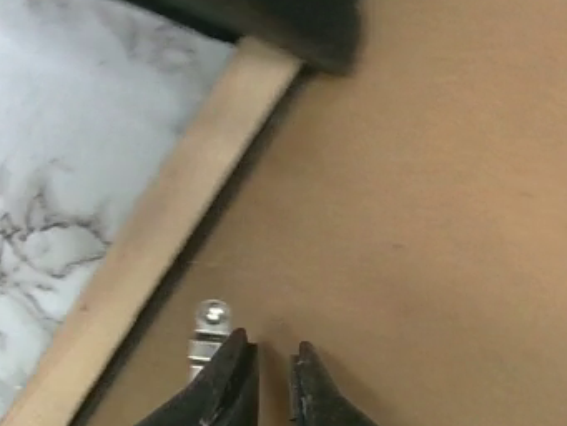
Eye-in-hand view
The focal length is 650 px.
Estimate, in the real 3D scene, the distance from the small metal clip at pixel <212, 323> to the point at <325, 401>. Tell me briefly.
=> approx 6.7cm
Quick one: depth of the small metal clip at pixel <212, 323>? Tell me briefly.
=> Roughly 16.3cm.
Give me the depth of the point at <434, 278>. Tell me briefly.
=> Close to 15.5cm.
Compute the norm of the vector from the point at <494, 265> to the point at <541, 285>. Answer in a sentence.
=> My estimate is 1.2cm.
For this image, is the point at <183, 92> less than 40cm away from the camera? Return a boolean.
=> true
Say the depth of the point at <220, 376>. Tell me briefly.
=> 11.4cm or so.
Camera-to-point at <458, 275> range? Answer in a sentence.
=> The depth is 15.4cm.
